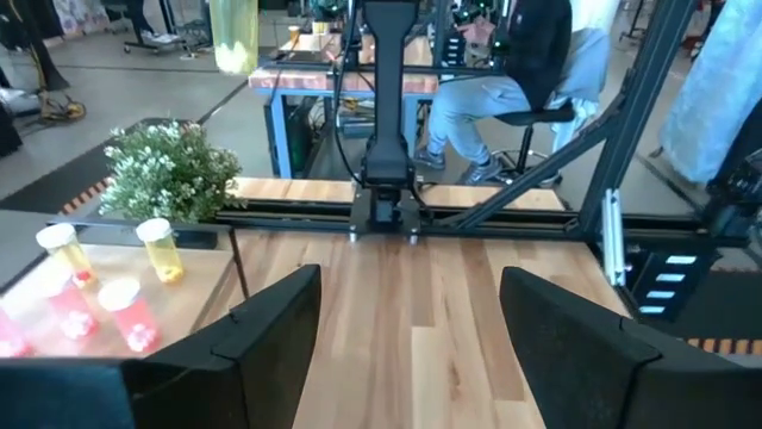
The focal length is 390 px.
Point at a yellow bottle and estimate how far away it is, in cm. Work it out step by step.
Location: (155, 230)
Opposite edges: (149, 220), (178, 279)
Size in the image = √((178 - 149)² + (279 - 220)²) = 66 px
Actual size ≈ 6.4 cm
Distance from the camera = focal length · actual size / size in the image = 390 · 6.4 / 66 = 37.8 cm
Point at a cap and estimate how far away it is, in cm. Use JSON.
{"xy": [117, 296], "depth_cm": 29.0}
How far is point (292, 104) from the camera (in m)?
1.80
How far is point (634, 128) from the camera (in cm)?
54.8
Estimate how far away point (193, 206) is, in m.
0.54
